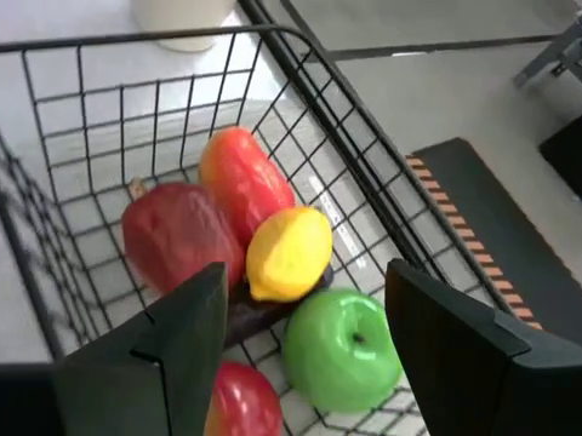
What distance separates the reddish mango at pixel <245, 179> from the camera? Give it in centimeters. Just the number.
28.3
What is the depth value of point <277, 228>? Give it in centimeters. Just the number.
25.3
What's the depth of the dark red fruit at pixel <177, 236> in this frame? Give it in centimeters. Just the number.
23.9
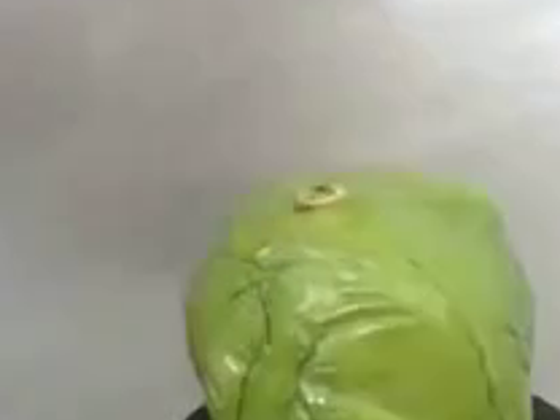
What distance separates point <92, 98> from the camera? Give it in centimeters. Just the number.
12.6
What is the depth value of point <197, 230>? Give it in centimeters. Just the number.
13.3
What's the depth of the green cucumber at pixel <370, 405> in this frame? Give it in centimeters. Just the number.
7.8
